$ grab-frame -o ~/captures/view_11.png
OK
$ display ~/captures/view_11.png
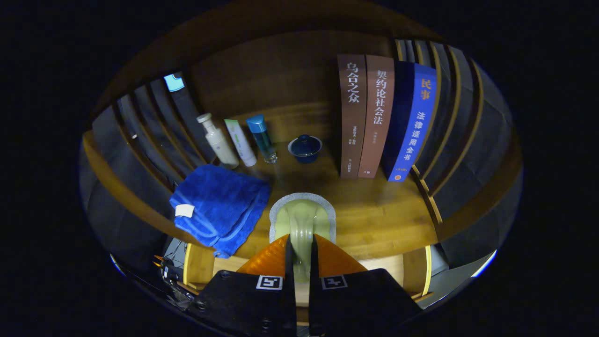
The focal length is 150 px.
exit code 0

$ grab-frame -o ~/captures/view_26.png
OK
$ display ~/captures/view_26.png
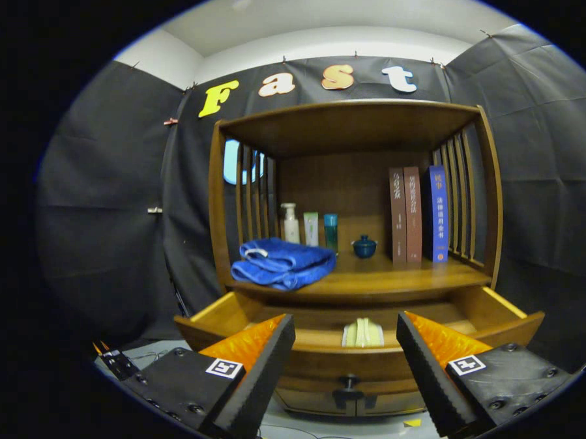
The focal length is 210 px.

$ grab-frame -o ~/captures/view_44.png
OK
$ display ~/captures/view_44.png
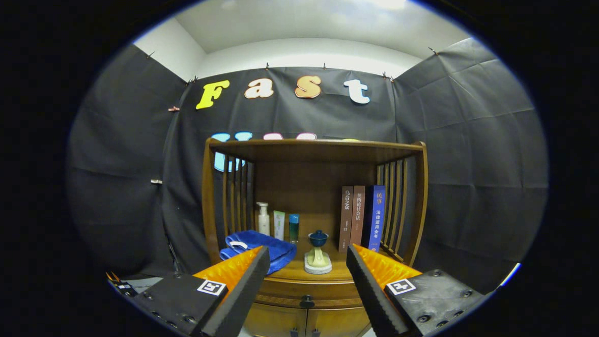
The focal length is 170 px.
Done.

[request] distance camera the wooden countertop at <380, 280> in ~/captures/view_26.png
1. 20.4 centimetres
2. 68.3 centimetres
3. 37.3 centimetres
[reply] 3
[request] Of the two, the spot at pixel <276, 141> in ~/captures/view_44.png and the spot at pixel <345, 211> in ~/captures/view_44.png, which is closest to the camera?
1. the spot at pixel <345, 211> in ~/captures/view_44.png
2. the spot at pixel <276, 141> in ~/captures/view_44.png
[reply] 2
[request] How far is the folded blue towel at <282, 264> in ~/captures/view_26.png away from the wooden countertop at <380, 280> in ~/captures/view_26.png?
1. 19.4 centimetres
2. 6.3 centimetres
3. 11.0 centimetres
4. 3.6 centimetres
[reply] 1
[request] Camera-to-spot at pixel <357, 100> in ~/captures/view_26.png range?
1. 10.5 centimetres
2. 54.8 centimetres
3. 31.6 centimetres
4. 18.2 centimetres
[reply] 3
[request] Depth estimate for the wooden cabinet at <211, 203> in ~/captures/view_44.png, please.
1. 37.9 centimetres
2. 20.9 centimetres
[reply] 1
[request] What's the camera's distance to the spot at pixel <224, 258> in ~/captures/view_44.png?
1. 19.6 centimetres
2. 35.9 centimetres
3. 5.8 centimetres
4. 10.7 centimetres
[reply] 2
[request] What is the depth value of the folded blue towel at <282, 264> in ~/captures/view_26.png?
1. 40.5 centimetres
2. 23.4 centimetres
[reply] 1
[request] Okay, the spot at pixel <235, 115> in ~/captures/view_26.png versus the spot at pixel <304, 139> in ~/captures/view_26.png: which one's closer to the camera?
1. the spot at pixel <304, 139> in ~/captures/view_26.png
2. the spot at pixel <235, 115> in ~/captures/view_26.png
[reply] 1
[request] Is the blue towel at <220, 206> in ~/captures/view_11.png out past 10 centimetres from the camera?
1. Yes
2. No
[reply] 1
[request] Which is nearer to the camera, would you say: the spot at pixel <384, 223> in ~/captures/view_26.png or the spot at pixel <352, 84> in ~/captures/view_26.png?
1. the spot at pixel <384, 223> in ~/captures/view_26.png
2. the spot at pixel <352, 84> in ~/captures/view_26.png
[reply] 1
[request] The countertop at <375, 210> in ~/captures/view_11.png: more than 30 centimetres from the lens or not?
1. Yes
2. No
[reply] 2
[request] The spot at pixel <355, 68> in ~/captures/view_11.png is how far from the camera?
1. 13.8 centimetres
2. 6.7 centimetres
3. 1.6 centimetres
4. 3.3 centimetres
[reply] 1
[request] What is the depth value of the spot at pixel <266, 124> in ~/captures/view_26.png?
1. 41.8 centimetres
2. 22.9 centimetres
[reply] 1
